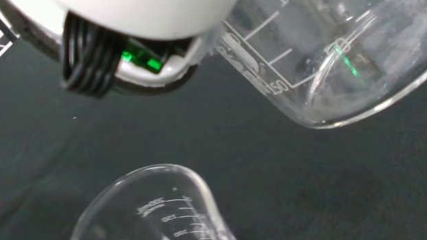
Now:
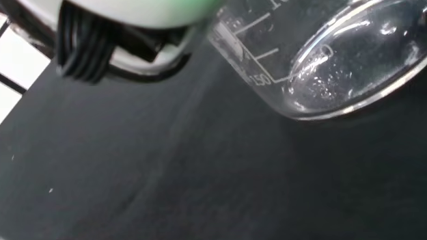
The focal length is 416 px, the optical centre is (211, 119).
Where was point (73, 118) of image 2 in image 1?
[169, 110]
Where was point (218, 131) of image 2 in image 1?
[382, 201]
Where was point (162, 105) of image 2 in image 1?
[304, 151]
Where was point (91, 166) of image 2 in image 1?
[233, 177]
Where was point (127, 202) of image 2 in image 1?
[302, 226]
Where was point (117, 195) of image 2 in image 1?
[285, 216]
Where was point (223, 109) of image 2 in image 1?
[381, 184]
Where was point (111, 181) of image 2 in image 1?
[271, 201]
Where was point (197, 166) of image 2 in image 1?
[370, 222]
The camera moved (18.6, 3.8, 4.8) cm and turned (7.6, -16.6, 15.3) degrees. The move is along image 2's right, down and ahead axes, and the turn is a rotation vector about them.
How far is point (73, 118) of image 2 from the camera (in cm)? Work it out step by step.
Same point in image 1: (169, 110)
Lens distortion: small
Corrected for the turn = (169, 110) rotated by (-7.6, 16.6, -15.3) degrees = (296, 161)
Shift in x = 296 - 73 = 223 px
Pixels from centre = 296 - 211 = 85 px
Depth = (focal length × move right - pixels from centre × move ahead) / shift = (416 × 18.6 - 85 × 4.8) / 223 = (7737.6 - 408) / 223 = 7329.6 / 223 = 32.9 cm
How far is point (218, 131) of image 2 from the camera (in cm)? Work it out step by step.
Same point in image 1: (382, 201)
Lens distortion: small
Corrected for the turn = (382, 201) rotated by (-7.6, 16.6, -15.3) degrees = (584, 204)
Shift in x = 584 - 218 = 366 px
Pixels from centre = 584 - 211 = 373 px
Depth = (focal length × move right - pixels from centre × move ahead) / shift = (416 × 18.6 - 373 × 4.8) / 366 = (7737.6 - 1790.4) / 366 = 5947.2 / 366 = 16.2 cm
